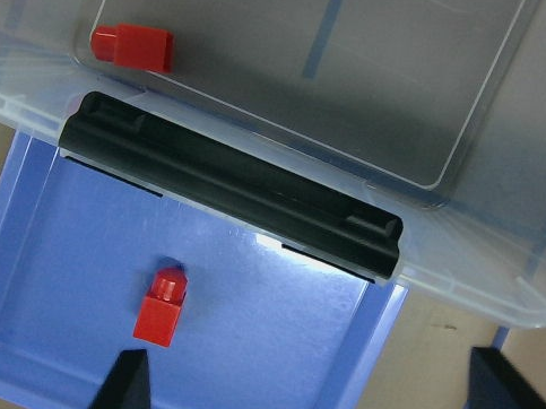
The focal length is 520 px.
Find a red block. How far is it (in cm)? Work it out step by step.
Position in the image: (136, 46)
Edges: (90, 39), (172, 52)
Span in the image = sqrt((172 - 90)**2 + (52 - 39)**2) = 83 px
Physical span ~ 6.1 cm
Depth = focal length * physical span / span in the image = 520 * 6.1 / 83 = 38.2 cm
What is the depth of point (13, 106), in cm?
26.1
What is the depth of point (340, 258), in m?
0.27
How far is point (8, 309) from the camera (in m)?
0.45
